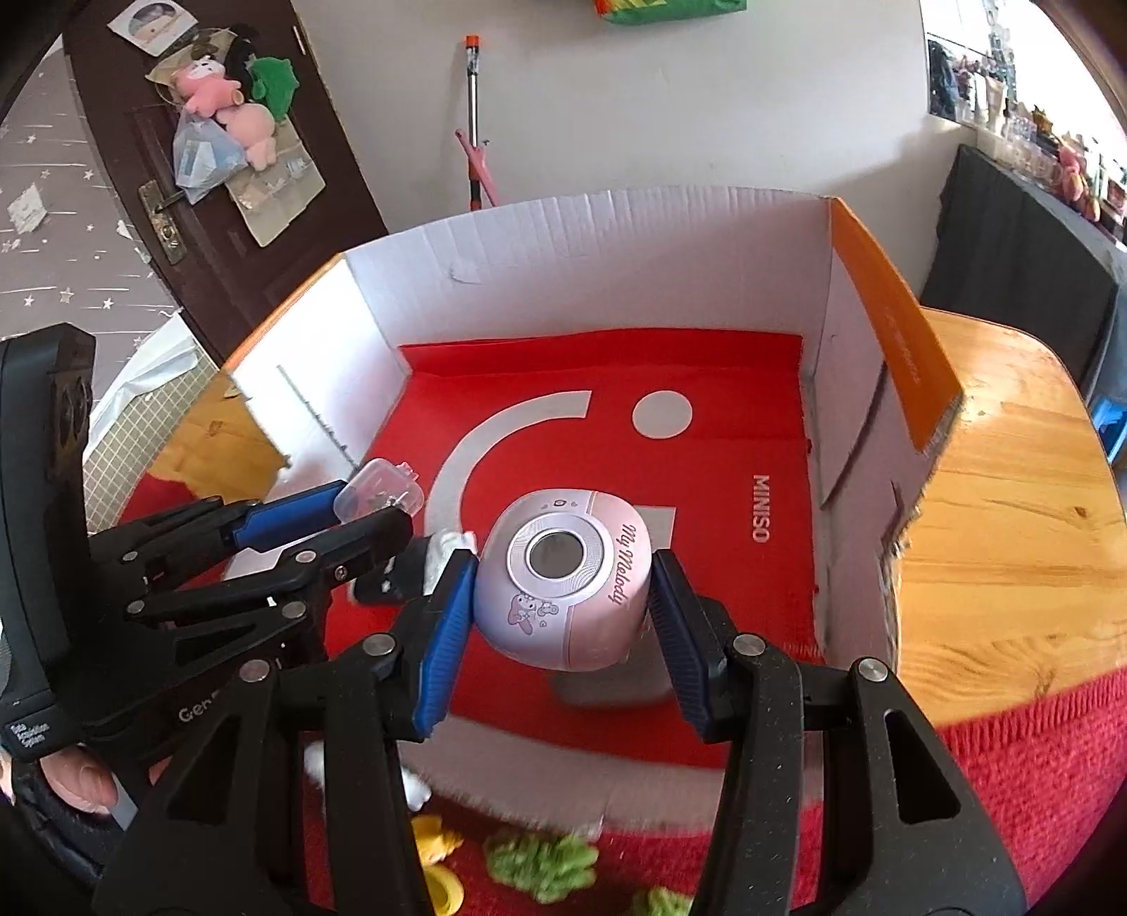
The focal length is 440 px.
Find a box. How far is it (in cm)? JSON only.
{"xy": [511, 351], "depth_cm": 26.1}
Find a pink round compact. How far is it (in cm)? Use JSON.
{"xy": [561, 586], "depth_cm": 9.9}
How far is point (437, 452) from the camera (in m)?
0.249
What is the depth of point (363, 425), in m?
0.264
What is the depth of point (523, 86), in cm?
85.5
